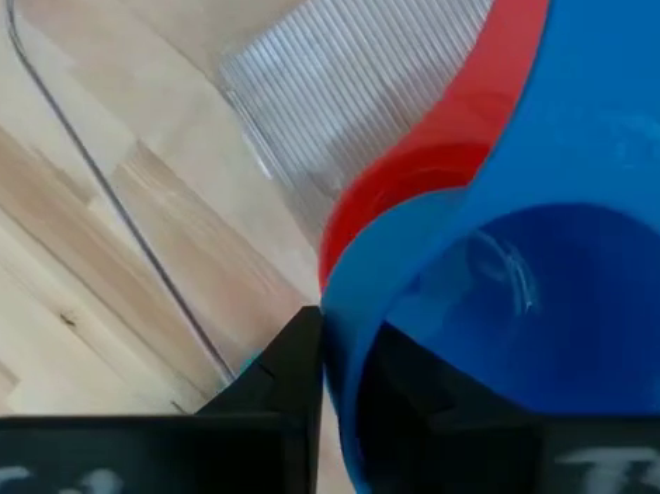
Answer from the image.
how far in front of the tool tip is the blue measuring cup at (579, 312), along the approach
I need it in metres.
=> 0.009
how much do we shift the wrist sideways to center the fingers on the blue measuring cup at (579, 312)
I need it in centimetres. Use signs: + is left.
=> -6.6
